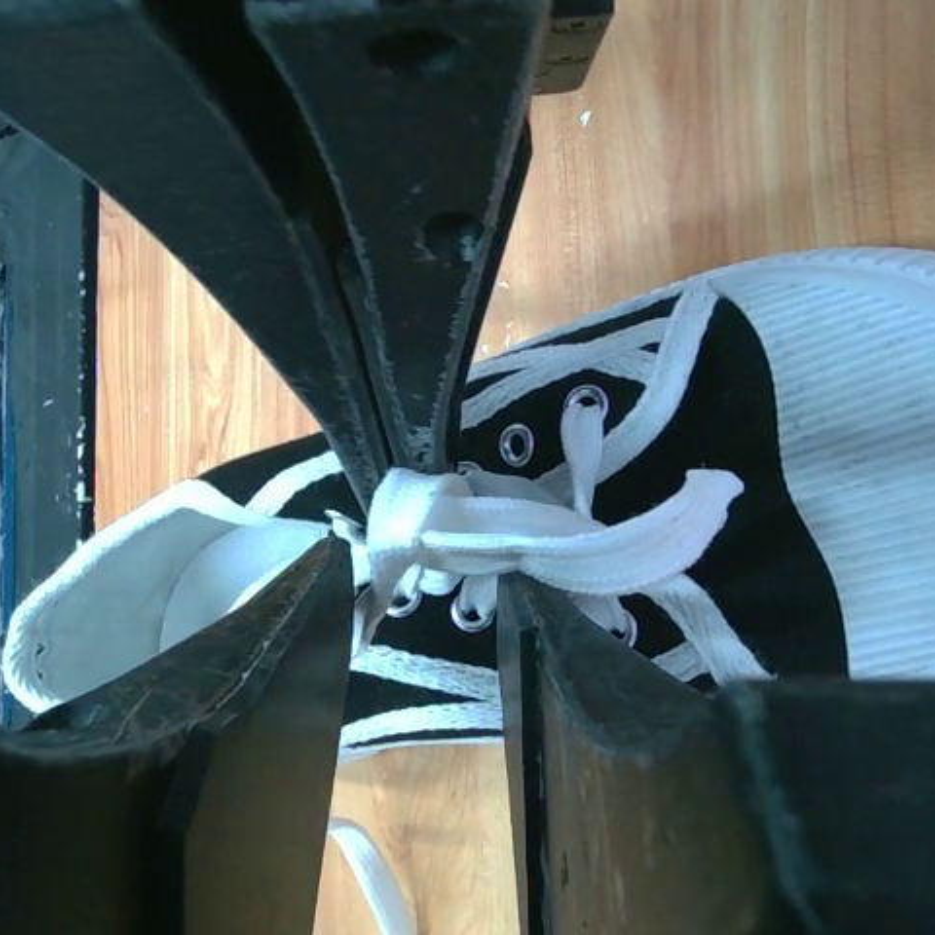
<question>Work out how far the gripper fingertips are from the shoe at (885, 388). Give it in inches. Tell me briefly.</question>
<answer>3 inches in a straight line.</answer>
